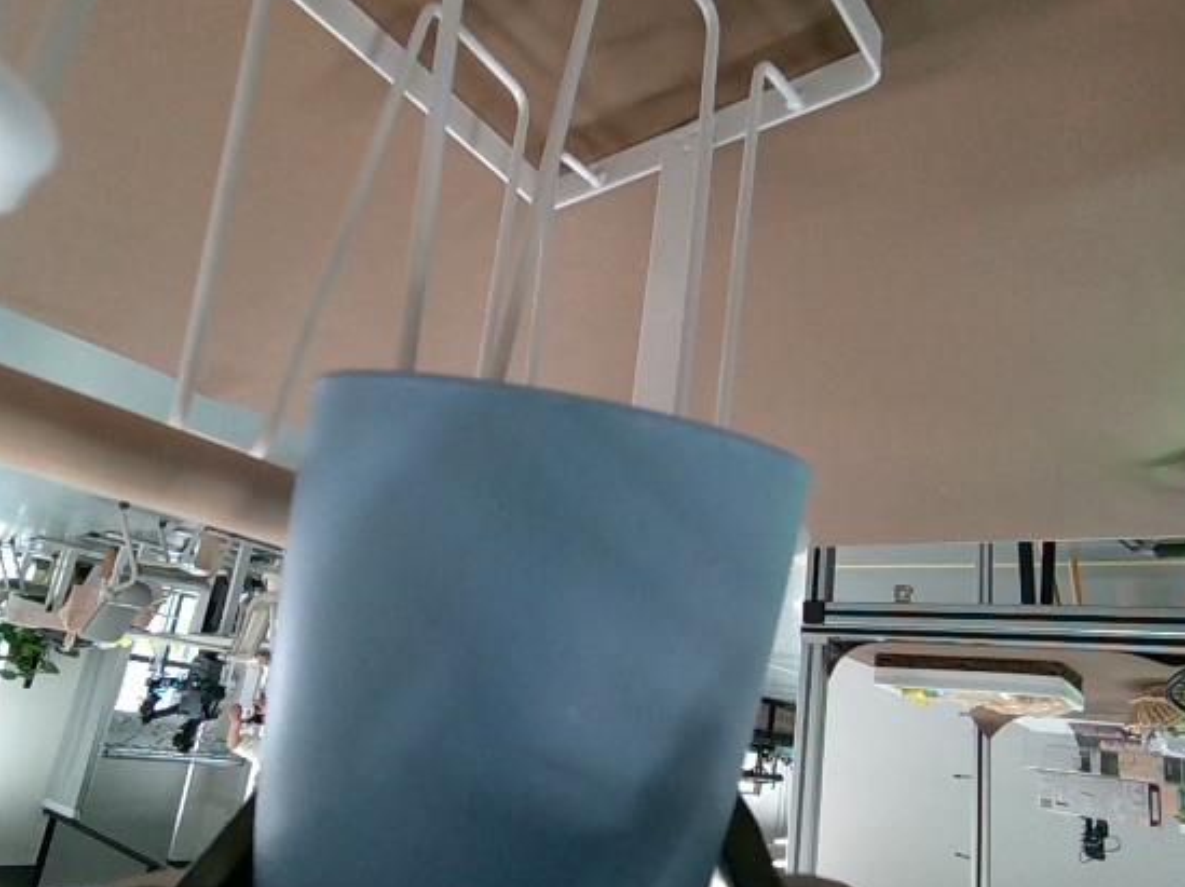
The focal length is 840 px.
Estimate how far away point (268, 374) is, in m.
0.556
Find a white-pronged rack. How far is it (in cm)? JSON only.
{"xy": [676, 244], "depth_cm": 26.3}
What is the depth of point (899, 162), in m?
0.282
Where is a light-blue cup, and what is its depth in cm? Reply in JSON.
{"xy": [514, 719], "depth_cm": 9.7}
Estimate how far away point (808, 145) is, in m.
0.280
